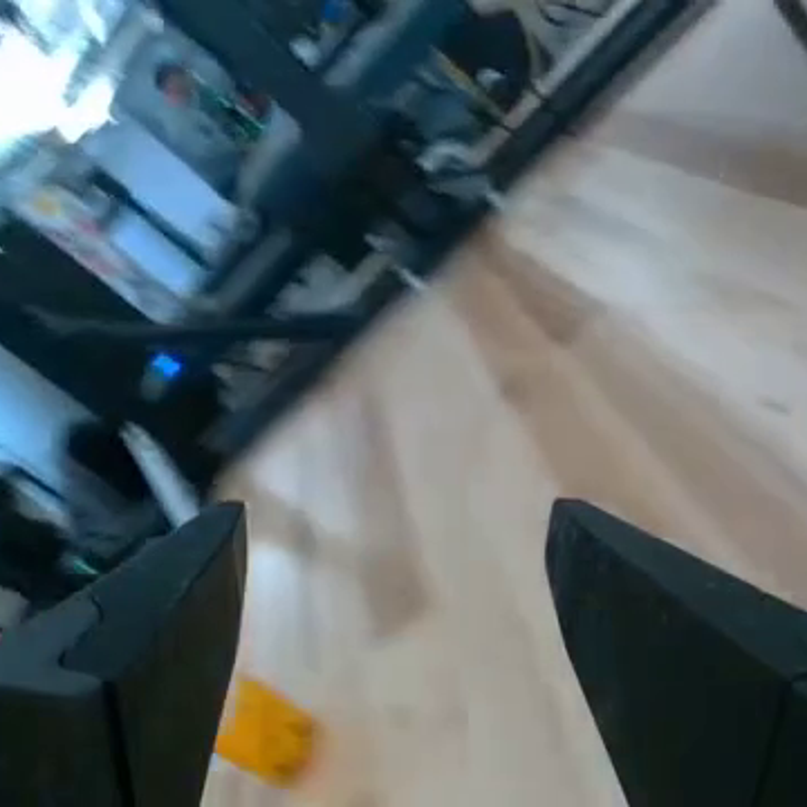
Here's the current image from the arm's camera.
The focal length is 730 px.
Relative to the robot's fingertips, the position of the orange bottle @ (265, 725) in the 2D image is lower.
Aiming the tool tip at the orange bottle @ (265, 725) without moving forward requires 0.05 m left and 0.23 m down.
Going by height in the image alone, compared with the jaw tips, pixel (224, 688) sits lower.
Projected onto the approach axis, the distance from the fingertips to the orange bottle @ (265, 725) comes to 0.20 m.
